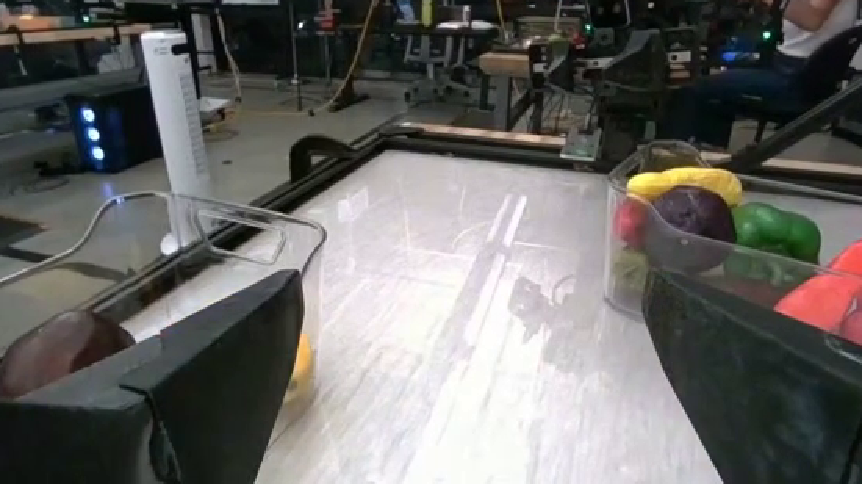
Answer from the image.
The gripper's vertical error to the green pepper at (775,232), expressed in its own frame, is 9.7 cm down.
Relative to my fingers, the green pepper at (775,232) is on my right.
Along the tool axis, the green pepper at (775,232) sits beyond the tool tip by 26.7 cm.
